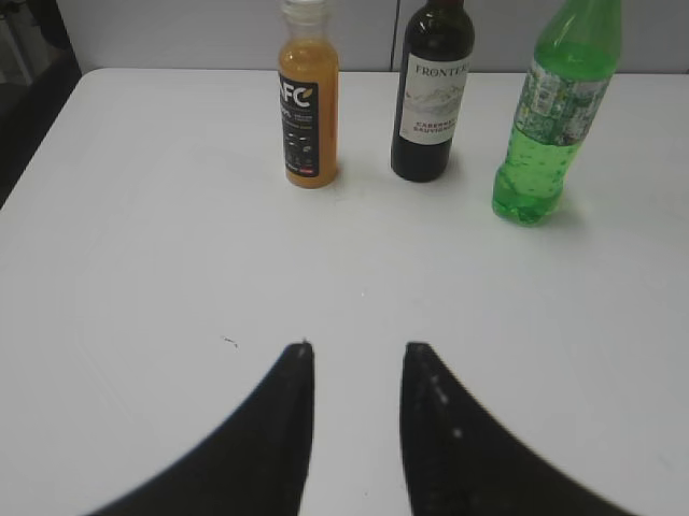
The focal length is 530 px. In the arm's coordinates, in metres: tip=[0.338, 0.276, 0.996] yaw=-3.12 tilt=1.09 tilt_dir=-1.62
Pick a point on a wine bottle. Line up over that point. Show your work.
Wine bottle: pixel (438, 37)
Going straight down, the gripper lands: below the picture
Error right in the picture ≈ 0.082 m
Error up in the picture ≈ 0.353 m
Picture right, in the arm's axes = (cos(yaw), sin(yaw)) = (cos(-3.12), sin(-3.12)) = (-1.000, -0.022)
Picture up, in the arm's axes = (-sin(yaw), cos(yaw)) = (0.022, -1.000)
Move = error right * picture right + error up * picture up = 0.082 * (-1.000, -0.022) + 0.353 * (0.022, -1.000) = (-0.074, -0.355) m
New position = tip + move = (0.338, 0.276) + (-0.074, -0.355) = (0.264, -0.079) m
Distance to move = sqrt((-0.074)^2 + (-0.355)^2) = 0.363 m
Lined up before moving (within 0.02 m)? 0.363 >= 0.02, so no
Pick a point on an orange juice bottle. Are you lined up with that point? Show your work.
Orange juice bottle: pixel (309, 69)
Going straight down, the gripper lands: below the picture
Error right in the picture ≈ -0.020 m
Error up in the picture ≈ 0.346 m
Picture right, in the arm's axes = (cos(yaw), sin(yaw)) = (cos(-3.12), sin(-3.12)) = (-1.000, -0.022)
Picture up, in the arm's axes = (-sin(yaw), cos(yaw)) = (0.022, -1.000)
Move = error right * picture right + error up * picture up = -0.020 * (-1.000, -0.022) + 0.346 * (0.022, -1.000) = (0.028, -0.346) m
New position = tip + move = (0.338, 0.276) + (0.028, -0.346) = (0.366, -0.070) m
Distance to move = sqrt(0.028^2 + (-0.346)^2) = 0.347 m
Lined up (within 0.02 m)? 0.347 >= 0.02, so no
